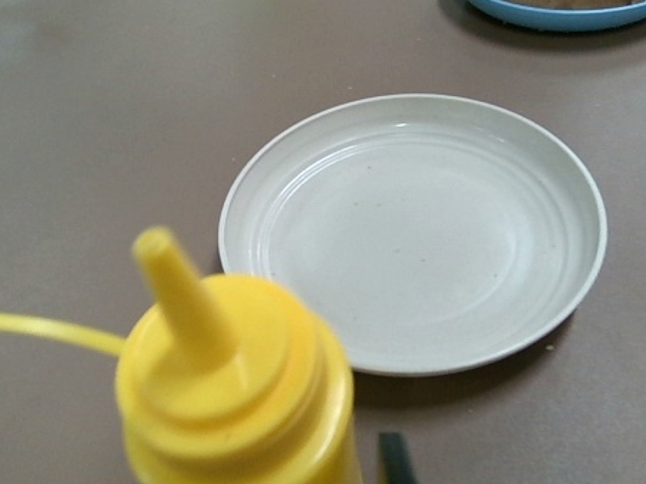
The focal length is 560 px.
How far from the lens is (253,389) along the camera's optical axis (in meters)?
0.098

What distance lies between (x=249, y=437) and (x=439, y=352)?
0.531 feet

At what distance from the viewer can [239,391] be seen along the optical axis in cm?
9.8

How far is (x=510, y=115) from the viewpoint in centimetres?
33.2

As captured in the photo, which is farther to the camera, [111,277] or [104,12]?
[104,12]

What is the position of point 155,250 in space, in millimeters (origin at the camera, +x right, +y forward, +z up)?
(-27, 89, -1)

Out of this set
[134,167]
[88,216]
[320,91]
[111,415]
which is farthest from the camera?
[320,91]

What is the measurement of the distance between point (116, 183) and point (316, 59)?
0.183 m

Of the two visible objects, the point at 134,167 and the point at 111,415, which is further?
the point at 134,167

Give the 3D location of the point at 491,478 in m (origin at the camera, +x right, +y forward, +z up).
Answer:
(0.069, 0.220, -0.096)

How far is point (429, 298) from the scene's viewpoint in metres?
0.276

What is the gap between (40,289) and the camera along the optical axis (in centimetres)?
31.7

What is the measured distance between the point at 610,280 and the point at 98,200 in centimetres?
30.6

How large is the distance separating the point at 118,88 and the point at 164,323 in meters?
0.396

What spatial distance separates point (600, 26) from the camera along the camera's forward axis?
0.412 meters

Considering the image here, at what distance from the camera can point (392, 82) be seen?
1.349 feet

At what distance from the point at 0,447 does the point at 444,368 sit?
0.206 m

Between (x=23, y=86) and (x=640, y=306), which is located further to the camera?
(x=23, y=86)

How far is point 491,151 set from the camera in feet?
1.093

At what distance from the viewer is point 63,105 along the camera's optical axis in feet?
1.441

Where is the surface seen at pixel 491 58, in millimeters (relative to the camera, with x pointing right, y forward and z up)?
(127, 417, 138)

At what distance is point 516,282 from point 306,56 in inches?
10.36

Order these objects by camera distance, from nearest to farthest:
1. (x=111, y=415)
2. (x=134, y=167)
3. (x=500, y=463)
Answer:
1. (x=500, y=463)
2. (x=111, y=415)
3. (x=134, y=167)
